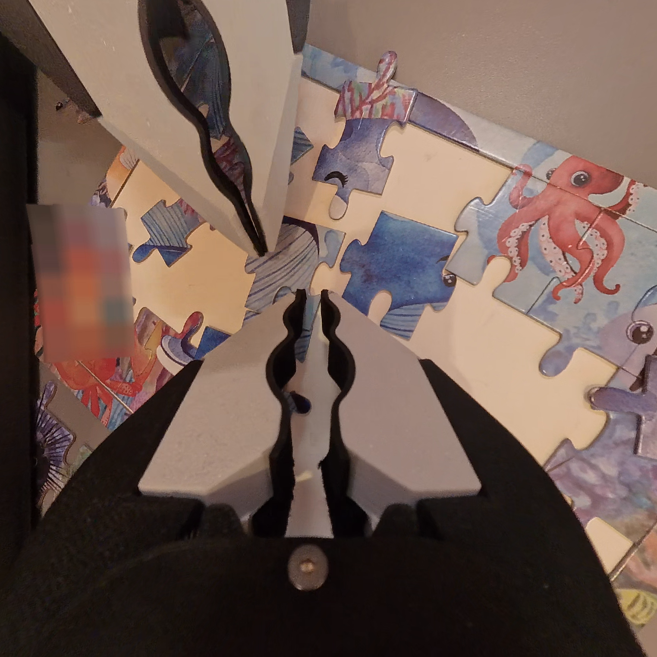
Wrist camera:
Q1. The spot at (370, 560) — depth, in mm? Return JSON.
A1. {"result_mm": 51}

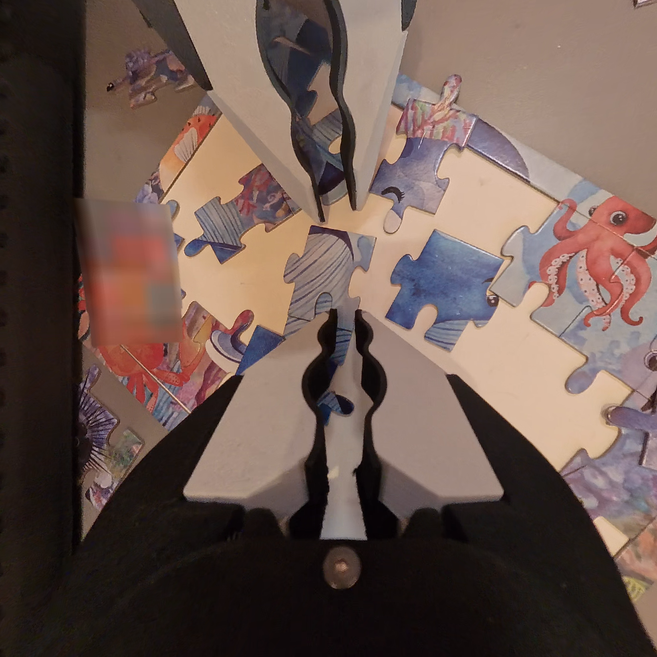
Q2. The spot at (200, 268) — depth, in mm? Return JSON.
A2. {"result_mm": 182}

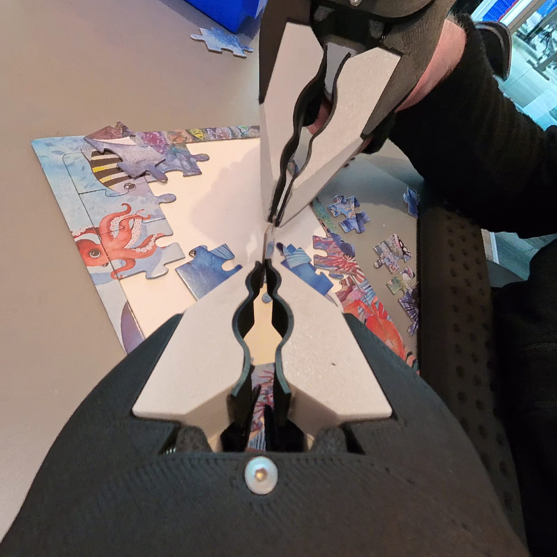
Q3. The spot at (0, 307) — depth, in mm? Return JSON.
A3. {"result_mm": 138}

